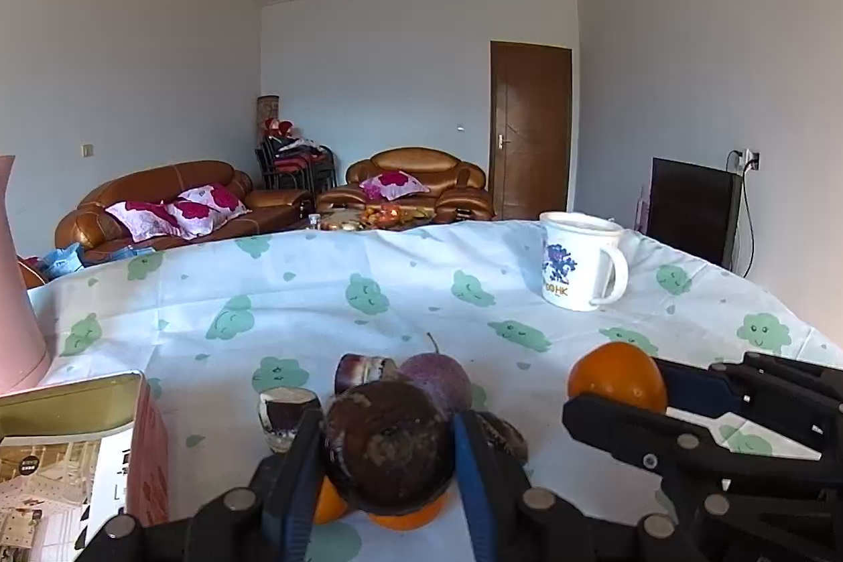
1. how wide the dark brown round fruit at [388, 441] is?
From the image, the width of the dark brown round fruit at [388, 441] is estimated at 35 millimetres.
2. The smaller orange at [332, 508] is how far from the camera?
Seen from the camera, the smaller orange at [332, 508] lies at a depth of 176 millimetres.
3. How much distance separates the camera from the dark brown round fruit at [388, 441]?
Relative to the camera, the dark brown round fruit at [388, 441] sits at a depth of 101 millimetres.
